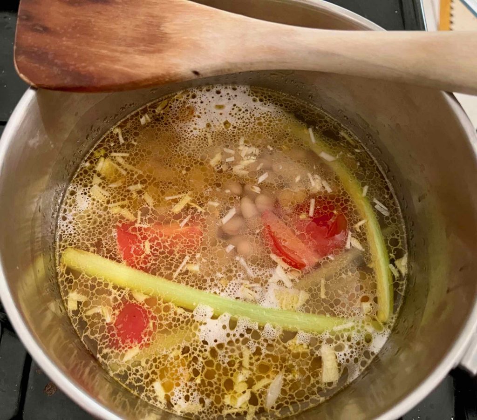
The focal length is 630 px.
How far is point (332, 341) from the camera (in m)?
0.352
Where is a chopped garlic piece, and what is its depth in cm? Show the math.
Position in the image: (329, 364)
Endpoints: (326, 344), (330, 382)
Size in pixels = √((330 - 326)² + (382 - 344)²) = 38 px
True size ≈ 2.1 cm
Distance from the camera = focal length · true size / size in pixels = 630 · 2.1 / 38 = 34.8 cm
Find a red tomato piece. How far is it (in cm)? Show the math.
Position in the image: (156, 241)
Endpoints: (118, 246), (201, 236)
Size in pixels = √((201 - 118)² + (246 - 236)²) = 84 px
True size ≈ 4.9 cm
Distance from the camera = focal length · true size / size in pixels = 630 · 4.9 / 84 = 36.8 cm
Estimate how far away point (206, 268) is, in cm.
36.2
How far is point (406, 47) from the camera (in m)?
0.291
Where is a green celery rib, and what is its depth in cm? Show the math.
Position in the image: (192, 293)
Endpoints: (61, 260), (344, 321)
Size in pixels = √((344 - 61)² + (321 - 260)²) = 289 px
True size ≈ 16.3 cm
Distance from the camera = focal length · true size / size in pixels = 630 · 16.3 / 289 = 35.5 cm
